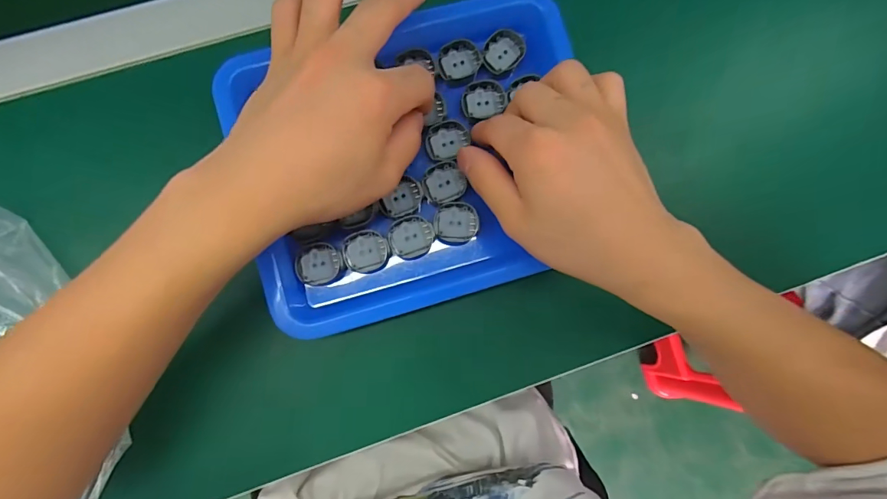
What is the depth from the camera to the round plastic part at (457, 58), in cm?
28.2
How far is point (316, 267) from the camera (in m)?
0.262
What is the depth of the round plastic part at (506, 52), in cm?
28.5
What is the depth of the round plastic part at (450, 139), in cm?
27.8
